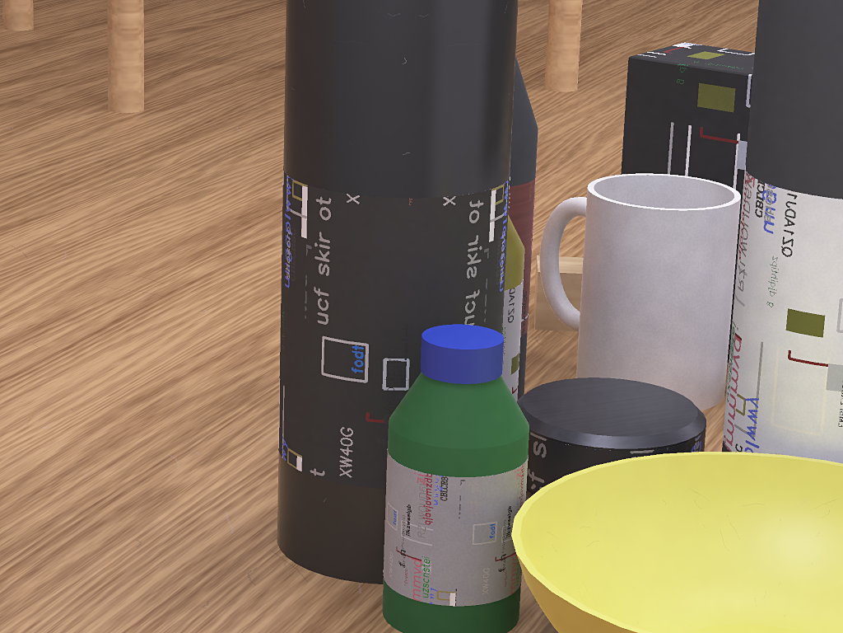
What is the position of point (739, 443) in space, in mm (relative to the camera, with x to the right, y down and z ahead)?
(129, 51, 864)

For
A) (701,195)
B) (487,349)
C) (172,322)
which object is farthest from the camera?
(172,322)

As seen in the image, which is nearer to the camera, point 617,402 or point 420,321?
point 420,321

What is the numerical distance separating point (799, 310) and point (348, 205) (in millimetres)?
182

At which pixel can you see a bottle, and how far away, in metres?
(454, 490), 0.767 metres

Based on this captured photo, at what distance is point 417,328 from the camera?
80.3 centimetres

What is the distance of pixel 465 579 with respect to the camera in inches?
30.59

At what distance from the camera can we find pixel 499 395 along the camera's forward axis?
2.536 feet

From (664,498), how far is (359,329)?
0.137 m

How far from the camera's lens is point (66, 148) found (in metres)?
1.532

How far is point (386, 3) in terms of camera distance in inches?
30.15

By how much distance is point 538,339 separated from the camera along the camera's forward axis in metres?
1.141

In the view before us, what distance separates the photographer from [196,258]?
1.268 meters

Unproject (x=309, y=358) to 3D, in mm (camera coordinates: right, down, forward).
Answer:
(-43, 16, 818)

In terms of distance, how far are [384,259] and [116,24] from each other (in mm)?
896

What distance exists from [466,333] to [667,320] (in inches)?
10.20

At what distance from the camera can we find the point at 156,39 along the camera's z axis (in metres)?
1.975

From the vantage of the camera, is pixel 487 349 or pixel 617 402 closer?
pixel 487 349
